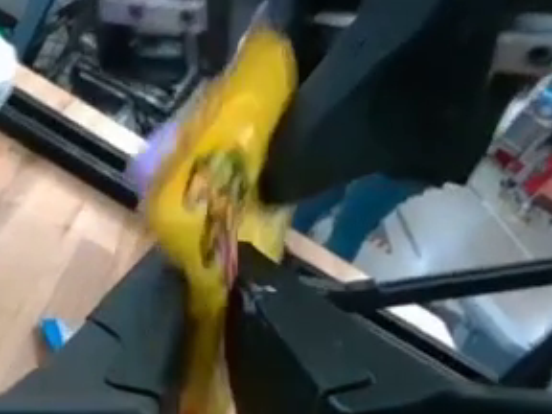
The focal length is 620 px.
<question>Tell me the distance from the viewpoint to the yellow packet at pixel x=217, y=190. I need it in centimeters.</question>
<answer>9.5 cm</answer>
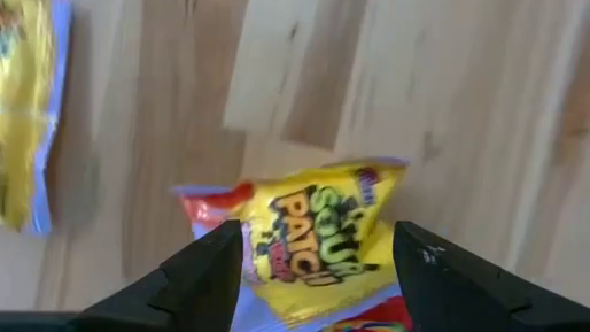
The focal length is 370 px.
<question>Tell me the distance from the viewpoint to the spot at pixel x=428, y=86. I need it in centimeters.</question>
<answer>14.8 cm</answer>
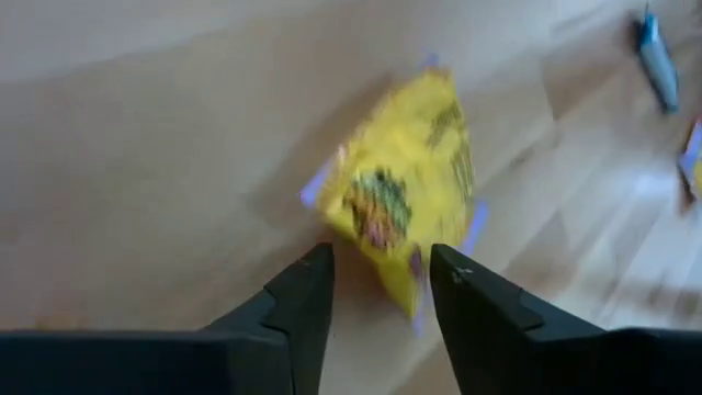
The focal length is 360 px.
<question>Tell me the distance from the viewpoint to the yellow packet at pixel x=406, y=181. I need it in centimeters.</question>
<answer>10.8 cm</answer>
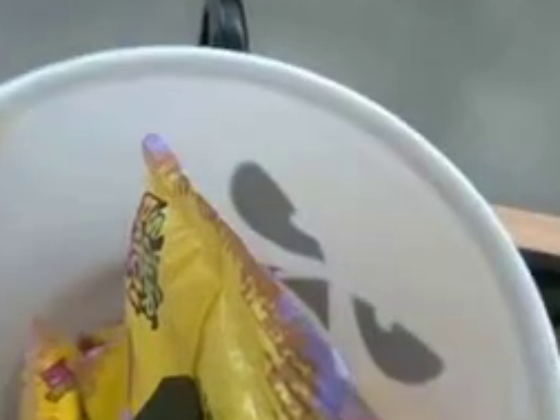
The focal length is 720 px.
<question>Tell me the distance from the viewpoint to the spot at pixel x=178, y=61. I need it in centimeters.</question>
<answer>15.7 cm</answer>
